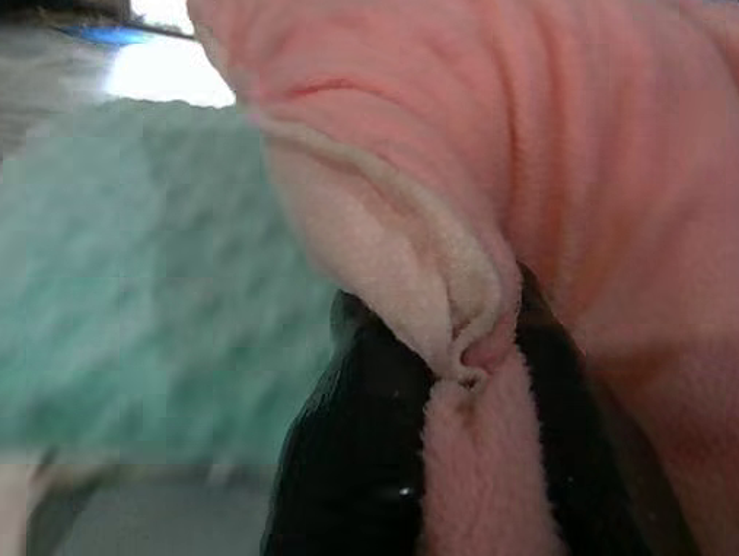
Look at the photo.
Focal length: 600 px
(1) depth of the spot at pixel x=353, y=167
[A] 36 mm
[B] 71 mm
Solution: B
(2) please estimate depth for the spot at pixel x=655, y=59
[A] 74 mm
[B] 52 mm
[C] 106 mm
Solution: C
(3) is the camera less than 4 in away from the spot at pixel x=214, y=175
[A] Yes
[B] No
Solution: B
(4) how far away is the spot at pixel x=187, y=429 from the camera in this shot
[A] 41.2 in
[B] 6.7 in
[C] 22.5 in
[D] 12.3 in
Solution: B
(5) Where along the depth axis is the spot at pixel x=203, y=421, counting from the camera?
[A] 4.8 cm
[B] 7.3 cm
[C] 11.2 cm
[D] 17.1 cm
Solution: D
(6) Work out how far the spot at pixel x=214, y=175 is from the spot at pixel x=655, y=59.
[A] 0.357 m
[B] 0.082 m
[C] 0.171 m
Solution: C
